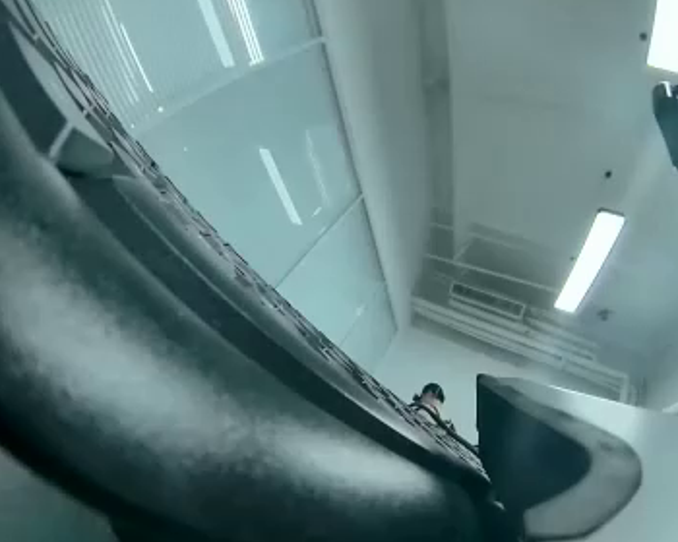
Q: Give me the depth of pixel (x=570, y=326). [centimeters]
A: 235.7 centimeters or so.
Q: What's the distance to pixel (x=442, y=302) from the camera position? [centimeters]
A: About 284.8 centimeters from the camera.
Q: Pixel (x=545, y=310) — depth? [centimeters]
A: It's 247.1 centimeters away.
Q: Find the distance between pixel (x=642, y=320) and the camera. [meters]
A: Estimated at 1.691 meters.
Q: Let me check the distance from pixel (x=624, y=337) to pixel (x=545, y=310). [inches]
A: That's roughly 31.5 inches.
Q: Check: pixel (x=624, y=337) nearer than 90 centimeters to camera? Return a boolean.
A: False
